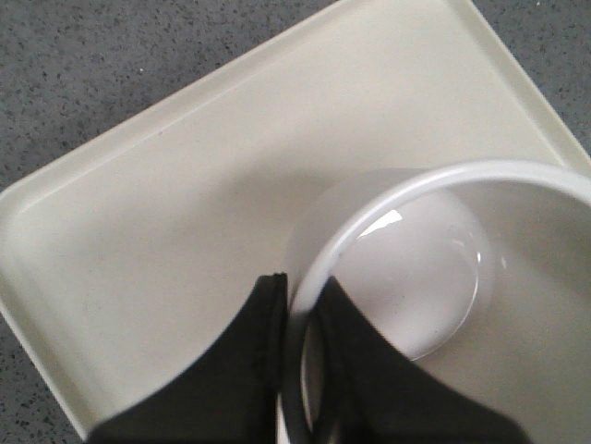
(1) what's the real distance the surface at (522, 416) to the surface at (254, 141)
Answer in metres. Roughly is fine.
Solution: They're about 0.18 metres apart.
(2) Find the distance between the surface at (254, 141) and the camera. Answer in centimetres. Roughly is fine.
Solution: Roughly 25 centimetres from the viewpoint.
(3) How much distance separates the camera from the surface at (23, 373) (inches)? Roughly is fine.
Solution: Looks like 9 inches.
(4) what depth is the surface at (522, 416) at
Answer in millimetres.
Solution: Looks like 155 millimetres.
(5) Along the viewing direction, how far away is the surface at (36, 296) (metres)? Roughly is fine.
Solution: It's about 0.22 metres away.
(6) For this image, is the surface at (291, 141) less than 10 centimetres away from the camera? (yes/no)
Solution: no
